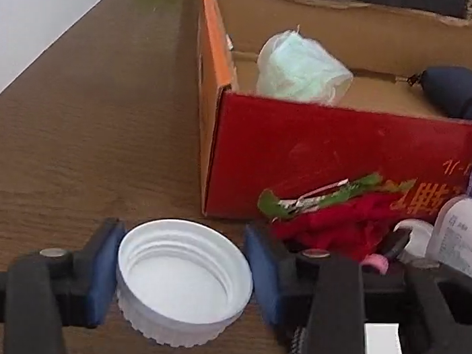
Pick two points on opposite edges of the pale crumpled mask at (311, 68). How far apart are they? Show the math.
Physical size ≈ 6.6 cm
Opposite edges: (257, 59), (353, 76)
Apparent size = sqrt((353 - 257)^2 + (76 - 59)^2) = 97 px
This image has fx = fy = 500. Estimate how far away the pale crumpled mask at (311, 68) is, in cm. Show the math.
Distance = focal length * physical size / apparent size = 500 * 6.6 / 97 = 34.0 cm
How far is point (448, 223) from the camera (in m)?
0.200
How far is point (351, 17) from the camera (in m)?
0.428
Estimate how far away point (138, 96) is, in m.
0.367
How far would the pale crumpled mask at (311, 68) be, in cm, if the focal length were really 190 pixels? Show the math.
Distance = focal length * physical size / apparent size = 190 * 6.6 / 97 = 12.9 cm
